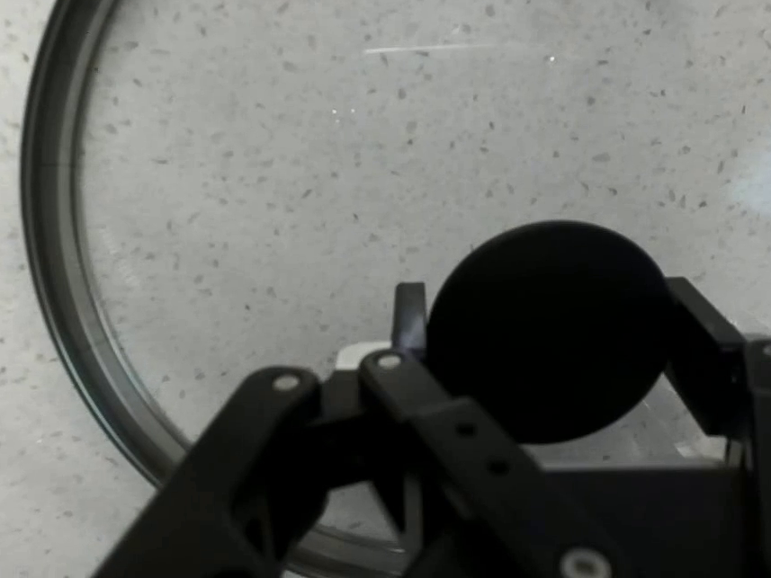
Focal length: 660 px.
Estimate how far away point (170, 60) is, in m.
0.187
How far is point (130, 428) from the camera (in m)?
0.214
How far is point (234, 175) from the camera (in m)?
0.200
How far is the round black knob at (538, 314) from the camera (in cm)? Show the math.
Actual size ~ 5.4 cm
Edge pixels: (462, 260), (647, 393)
Apparent size = sqrt((647 - 462)**2 + (393 - 260)**2) = 228 px
Depth = focal length * actual size / apparent size = 660 * 5.4 / 228 = 15.6 cm
